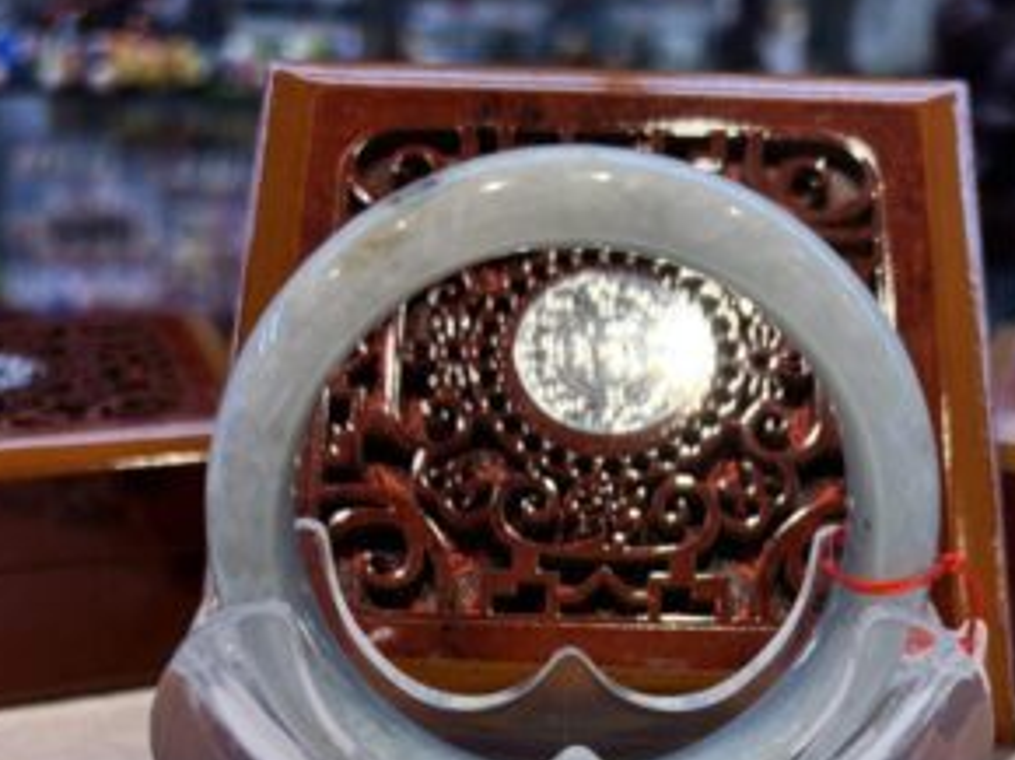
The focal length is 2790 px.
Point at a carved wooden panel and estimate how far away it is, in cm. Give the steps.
Location: (708, 124)
Edges: (260, 187), (981, 383)
Size in pixels = √((981 - 260)² + (383 - 187)²) = 747 px
True size ≈ 9.6 cm
Distance = focal length × true size / size in pixels = 2790 × 9.6 / 747 = 35.9 cm
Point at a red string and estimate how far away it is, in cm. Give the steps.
Location: (911, 579)
Edges: (824, 558), (981, 600)
Size in pixels = √((981 - 824)² + (600 - 558)²) = 163 px
True size ≈ 1.7 cm
Distance = focal length × true size / size in pixels = 2790 × 1.7 / 163 = 29.1 cm
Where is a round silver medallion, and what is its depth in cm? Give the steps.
Location: (614, 351)
Edges: (516, 348), (712, 358)
Size in pixels = √((712 - 516)² + (358 - 348)²) = 196 px
True size ≈ 2.5 cm
Distance = focal length × true size / size in pixels = 2790 × 2.5 / 196 = 35.6 cm
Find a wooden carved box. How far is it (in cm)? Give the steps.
Location: (628, 481)
Edges: (313, 425), (978, 327)
Size in pixels = √((978 - 313)² + (425 - 327)²) = 672 px
True size ≈ 8.5 cm
Distance = focal length × true size / size in pixels = 2790 × 8.5 / 672 = 35.3 cm
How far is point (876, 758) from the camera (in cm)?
29.1
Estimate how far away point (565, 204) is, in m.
0.272
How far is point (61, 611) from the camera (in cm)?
38.0
